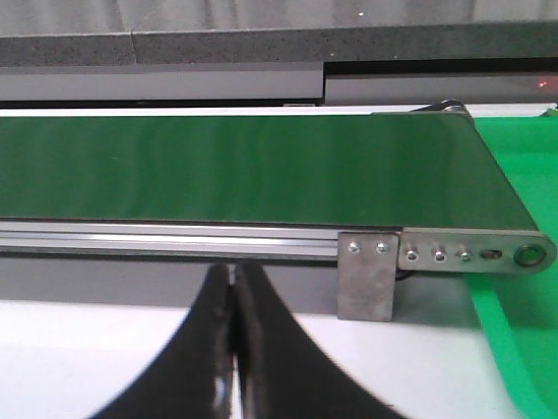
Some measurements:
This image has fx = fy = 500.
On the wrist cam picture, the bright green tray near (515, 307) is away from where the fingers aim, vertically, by twelve centimetres down.
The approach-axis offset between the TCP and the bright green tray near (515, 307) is sixteen centimetres.
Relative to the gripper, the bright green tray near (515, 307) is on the right.
